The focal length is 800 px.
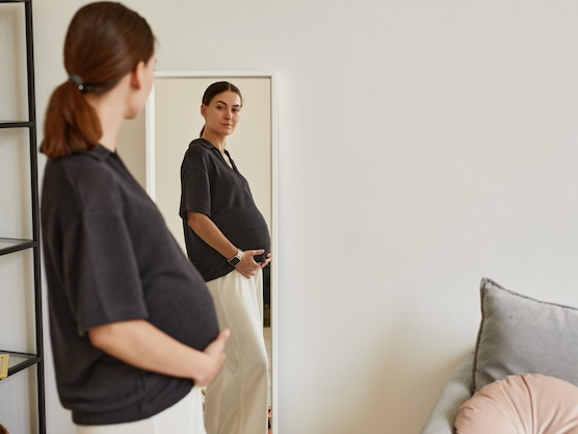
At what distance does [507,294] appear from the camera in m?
2.24

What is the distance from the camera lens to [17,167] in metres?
2.82

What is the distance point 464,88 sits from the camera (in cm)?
239

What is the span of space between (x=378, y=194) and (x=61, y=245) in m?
1.33

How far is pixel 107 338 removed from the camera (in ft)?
4.38

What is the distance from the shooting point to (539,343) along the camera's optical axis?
2109 millimetres

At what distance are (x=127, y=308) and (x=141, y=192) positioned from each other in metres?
0.24

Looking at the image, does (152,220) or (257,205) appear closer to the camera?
(152,220)

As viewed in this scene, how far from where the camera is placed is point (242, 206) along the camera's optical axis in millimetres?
2566

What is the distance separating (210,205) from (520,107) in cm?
100

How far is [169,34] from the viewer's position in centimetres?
262

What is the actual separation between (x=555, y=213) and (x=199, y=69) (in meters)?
1.20

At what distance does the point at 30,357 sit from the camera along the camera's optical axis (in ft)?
9.27

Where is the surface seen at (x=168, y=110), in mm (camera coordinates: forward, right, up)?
(2627, -396, 350)

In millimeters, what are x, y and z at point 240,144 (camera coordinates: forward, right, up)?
(2570, -156, 234)

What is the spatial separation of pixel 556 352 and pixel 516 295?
220 mm

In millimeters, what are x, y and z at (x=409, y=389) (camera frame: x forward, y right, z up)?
(2549, 382, -550)

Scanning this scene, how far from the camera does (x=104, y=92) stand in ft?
4.57

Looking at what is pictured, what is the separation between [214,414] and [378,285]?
70cm

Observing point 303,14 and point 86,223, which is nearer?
point 86,223

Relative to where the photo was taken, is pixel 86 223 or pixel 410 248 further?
pixel 410 248
